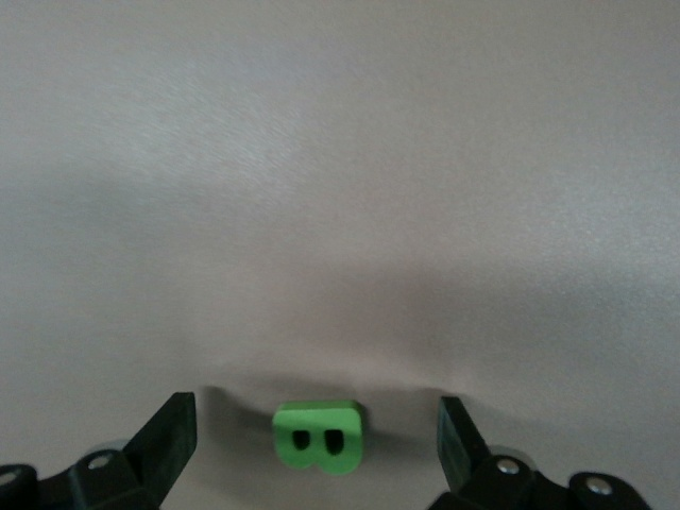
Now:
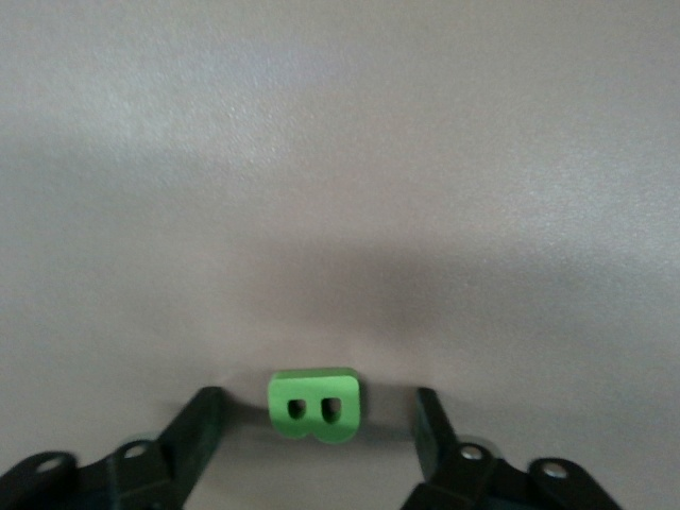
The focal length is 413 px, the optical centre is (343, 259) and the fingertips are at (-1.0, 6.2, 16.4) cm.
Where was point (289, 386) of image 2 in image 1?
[293, 418]
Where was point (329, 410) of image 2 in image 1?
[332, 442]
